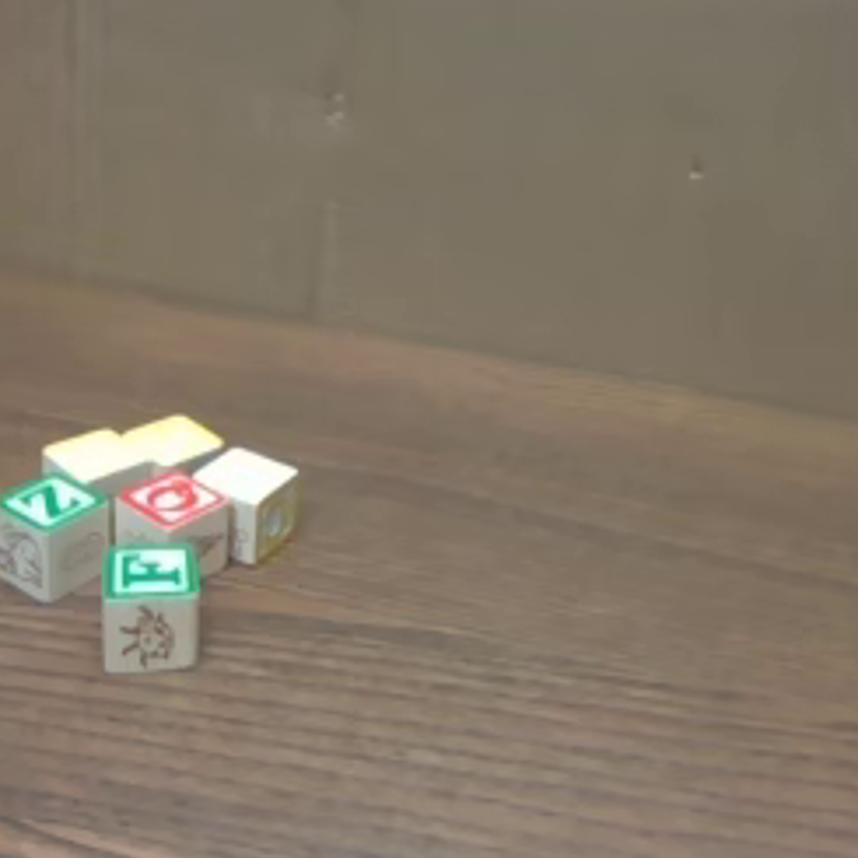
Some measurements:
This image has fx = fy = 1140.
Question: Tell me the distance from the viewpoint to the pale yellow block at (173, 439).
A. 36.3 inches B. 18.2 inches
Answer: B. 18.2 inches

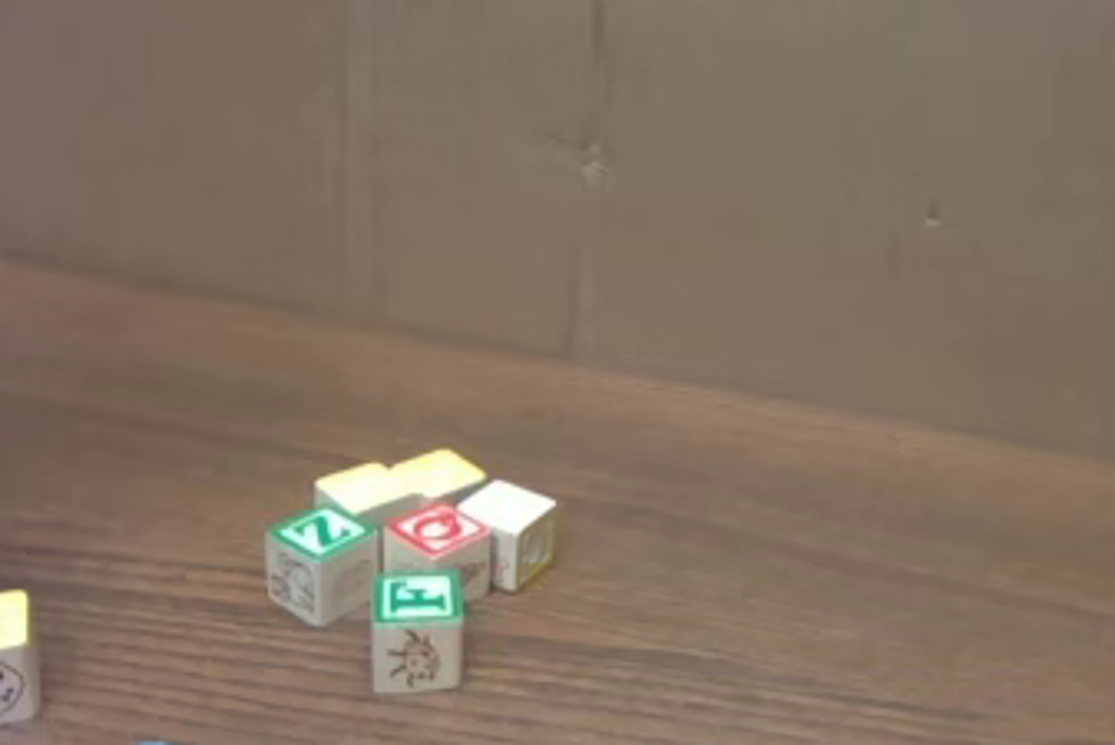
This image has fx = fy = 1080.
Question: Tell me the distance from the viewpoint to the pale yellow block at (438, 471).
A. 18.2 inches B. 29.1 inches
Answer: A. 18.2 inches

